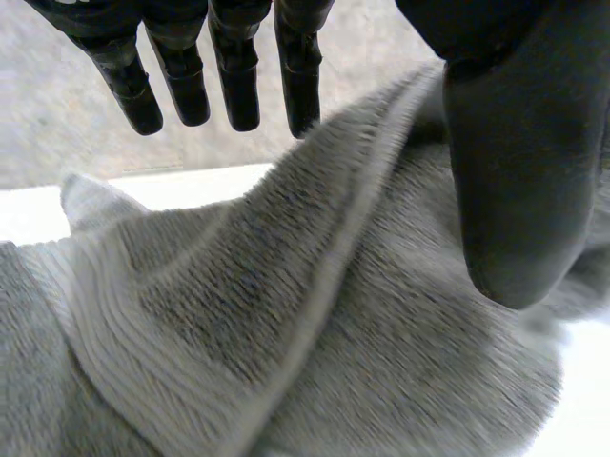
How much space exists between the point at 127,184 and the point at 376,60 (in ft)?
1.733

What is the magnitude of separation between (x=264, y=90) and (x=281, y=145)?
104mm

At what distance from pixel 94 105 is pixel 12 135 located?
12.4 centimetres

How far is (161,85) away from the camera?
0.613 m

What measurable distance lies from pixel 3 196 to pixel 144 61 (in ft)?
0.959

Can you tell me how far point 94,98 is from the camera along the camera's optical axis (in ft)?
1.912

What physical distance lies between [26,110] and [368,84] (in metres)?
0.595

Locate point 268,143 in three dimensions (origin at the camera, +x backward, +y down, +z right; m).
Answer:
(-0.714, -0.169, -0.072)

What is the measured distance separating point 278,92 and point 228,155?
150 mm

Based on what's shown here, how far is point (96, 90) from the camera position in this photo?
0.581 meters

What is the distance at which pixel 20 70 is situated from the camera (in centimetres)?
53.8

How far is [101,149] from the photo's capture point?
1.995ft

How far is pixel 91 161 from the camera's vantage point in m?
0.607

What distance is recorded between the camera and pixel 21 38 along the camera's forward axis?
1.731 feet

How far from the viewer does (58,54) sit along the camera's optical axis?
549mm

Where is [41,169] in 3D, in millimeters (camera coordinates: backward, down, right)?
(-584, -97, -416)

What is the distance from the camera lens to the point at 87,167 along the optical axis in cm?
60.6

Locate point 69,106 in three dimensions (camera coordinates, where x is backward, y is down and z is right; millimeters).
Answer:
(-573, -194, -366)
